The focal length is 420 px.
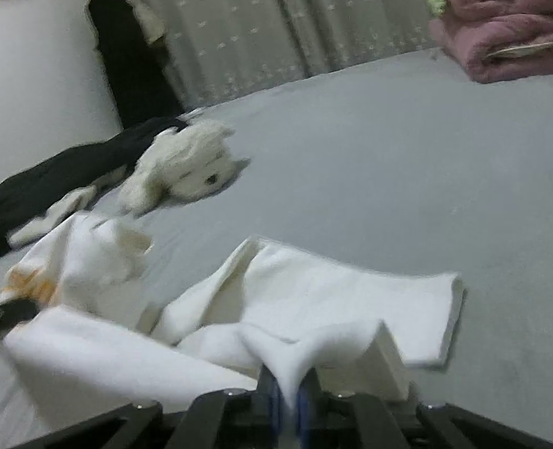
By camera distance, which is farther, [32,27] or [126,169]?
[32,27]

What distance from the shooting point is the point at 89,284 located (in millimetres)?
241

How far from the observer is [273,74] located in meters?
2.385

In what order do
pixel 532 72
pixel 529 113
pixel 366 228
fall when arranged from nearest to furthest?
pixel 366 228, pixel 529 113, pixel 532 72

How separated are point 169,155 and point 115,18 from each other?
2.124 m

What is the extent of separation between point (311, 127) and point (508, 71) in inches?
16.92

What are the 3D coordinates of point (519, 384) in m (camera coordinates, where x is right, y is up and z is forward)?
(0.138, -0.087, 0.194)

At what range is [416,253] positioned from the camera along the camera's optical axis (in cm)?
34.0

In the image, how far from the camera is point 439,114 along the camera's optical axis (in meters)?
0.648

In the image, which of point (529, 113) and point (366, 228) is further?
point (529, 113)

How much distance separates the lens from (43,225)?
897 mm

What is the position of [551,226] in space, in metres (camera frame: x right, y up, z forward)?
(0.236, 0.005, 0.303)

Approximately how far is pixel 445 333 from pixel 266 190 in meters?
0.393

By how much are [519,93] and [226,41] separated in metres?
2.057

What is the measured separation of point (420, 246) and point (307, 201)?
19.2 cm

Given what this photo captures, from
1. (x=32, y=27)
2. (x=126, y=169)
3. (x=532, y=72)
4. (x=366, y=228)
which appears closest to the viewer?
(x=366, y=228)

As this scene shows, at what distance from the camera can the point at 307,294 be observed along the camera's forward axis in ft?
1.061

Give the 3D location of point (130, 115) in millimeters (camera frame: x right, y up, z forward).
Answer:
(-921, 709, 2483)

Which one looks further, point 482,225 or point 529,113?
point 529,113

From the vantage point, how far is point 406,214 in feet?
1.324

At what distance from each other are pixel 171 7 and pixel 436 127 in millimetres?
2293

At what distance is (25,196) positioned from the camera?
91.3 cm

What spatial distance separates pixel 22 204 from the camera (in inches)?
35.60
